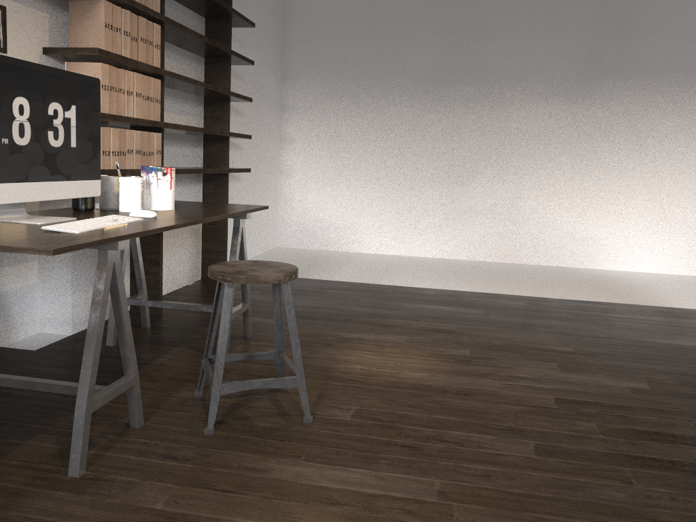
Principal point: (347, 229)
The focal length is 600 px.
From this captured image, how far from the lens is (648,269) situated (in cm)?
561

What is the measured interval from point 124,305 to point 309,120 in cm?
442

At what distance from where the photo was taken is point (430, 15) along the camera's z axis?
5.73 metres

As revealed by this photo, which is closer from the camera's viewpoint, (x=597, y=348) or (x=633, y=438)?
(x=633, y=438)

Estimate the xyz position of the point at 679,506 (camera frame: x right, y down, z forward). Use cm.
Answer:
(91, 76, 165)

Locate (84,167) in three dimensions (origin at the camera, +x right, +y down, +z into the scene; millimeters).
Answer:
(-973, -229, 2224)

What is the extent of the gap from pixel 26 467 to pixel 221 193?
278cm

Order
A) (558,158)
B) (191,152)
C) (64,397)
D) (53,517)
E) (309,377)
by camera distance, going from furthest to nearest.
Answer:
(558,158)
(191,152)
(309,377)
(64,397)
(53,517)

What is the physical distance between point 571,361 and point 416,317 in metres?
0.98

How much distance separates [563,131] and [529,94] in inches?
18.6

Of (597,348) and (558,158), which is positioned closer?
(597,348)

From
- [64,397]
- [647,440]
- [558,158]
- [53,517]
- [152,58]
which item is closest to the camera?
[53,517]

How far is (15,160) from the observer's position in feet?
6.15

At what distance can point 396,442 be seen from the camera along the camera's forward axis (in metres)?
1.97

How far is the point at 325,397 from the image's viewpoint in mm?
2312

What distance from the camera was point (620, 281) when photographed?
511cm

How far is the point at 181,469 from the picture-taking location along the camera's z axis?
1739 millimetres

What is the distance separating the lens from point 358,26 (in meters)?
5.87

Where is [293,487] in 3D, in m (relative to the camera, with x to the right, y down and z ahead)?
(-0.15, 0.71, 1.67)

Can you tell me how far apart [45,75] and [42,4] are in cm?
85

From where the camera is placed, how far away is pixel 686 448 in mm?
2005

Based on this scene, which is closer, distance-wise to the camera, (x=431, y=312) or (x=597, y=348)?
(x=597, y=348)

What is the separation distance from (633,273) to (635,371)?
3.05 meters
